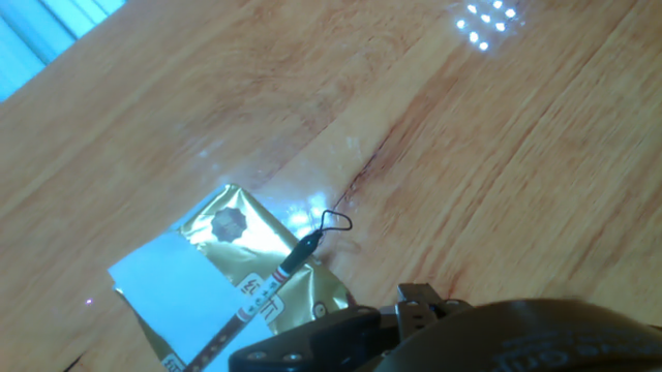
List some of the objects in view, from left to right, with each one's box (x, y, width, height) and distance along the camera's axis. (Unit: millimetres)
1. gold foil packet: [137, 184, 216, 187], 256 mm
2. patterned stick with loop: [184, 210, 169, 162], 245 mm

